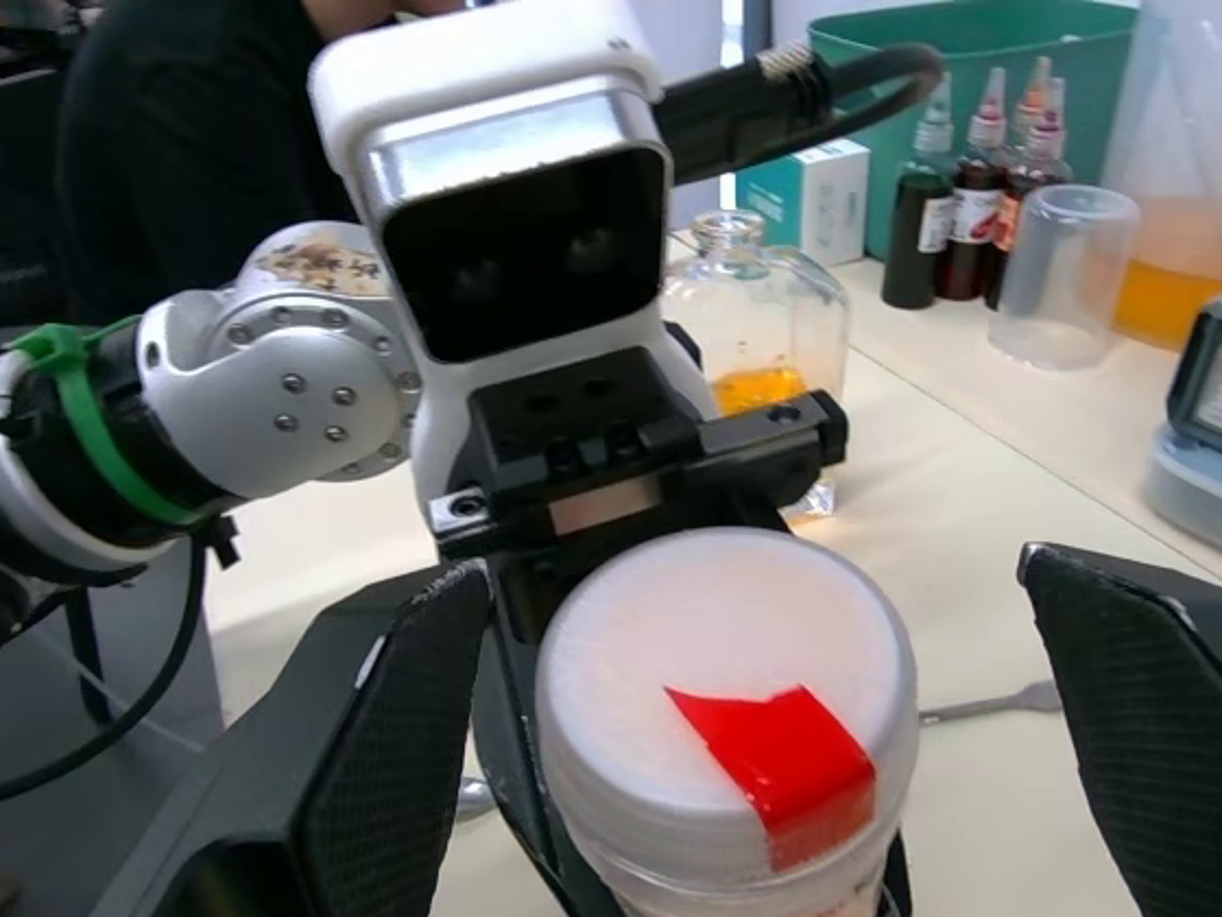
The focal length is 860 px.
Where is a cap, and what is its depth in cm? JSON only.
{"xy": [740, 621], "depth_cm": 9.2}
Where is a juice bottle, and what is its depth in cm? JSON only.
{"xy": [963, 274], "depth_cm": 57.0}
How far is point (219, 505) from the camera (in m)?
0.231
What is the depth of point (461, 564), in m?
0.095
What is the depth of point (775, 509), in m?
0.156
